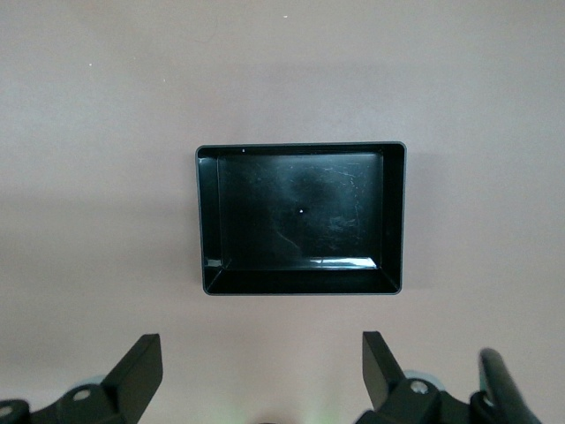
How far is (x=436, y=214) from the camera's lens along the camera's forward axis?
616mm

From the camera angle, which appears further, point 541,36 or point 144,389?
point 541,36

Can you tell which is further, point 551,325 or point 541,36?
point 551,325

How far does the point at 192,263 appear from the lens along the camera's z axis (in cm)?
65.5

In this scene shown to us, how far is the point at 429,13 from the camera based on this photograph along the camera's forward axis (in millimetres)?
568

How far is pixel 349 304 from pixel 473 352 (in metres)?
0.257

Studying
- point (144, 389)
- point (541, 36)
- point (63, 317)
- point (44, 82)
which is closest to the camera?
point (144, 389)

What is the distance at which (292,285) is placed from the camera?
58.4 cm

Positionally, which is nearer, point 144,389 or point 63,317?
point 144,389

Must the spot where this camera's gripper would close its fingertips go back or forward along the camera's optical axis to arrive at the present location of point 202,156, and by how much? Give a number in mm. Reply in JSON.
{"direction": "forward", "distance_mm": 388}

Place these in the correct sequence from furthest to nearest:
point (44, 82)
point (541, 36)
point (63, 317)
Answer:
point (63, 317), point (44, 82), point (541, 36)

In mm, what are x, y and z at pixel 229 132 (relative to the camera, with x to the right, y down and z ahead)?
(-100, -146, 616)

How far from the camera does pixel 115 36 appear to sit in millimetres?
602

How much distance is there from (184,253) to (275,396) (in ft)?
1.117

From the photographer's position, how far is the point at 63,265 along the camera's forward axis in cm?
66.9

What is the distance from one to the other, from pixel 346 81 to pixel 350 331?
46.1cm

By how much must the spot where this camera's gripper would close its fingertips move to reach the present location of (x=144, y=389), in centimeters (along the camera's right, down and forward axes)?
(-4.3, 0.8, -3.4)

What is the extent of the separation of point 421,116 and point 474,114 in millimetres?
91

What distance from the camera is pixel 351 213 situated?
2.043 ft

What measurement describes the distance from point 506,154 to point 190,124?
0.563 m

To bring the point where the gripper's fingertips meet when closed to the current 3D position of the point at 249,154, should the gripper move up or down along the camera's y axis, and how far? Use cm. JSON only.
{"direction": "up", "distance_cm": 16.4}

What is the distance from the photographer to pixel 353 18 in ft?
1.889

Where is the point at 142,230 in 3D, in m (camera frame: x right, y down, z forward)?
(-0.272, 0.034, 0.651)

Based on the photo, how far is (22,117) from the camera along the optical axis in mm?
631

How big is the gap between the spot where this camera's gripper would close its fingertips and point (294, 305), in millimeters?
505

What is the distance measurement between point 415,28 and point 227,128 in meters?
0.364

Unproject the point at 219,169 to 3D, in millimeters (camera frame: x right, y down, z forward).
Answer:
(-119, -81, 624)
